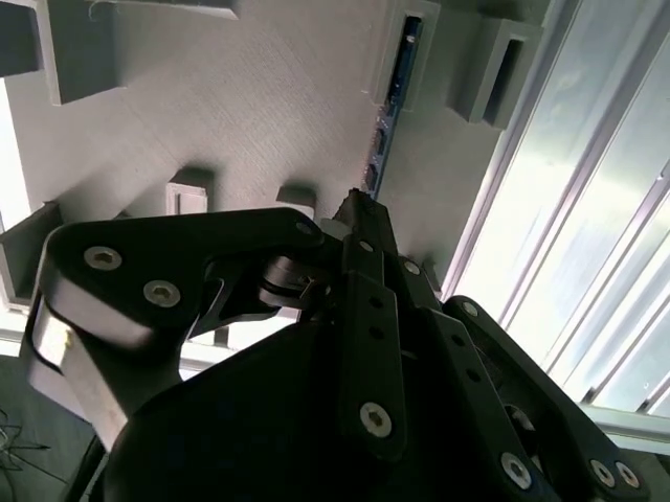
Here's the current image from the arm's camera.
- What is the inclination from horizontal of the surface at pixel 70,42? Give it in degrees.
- 88 deg
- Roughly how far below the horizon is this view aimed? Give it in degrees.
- 59 deg
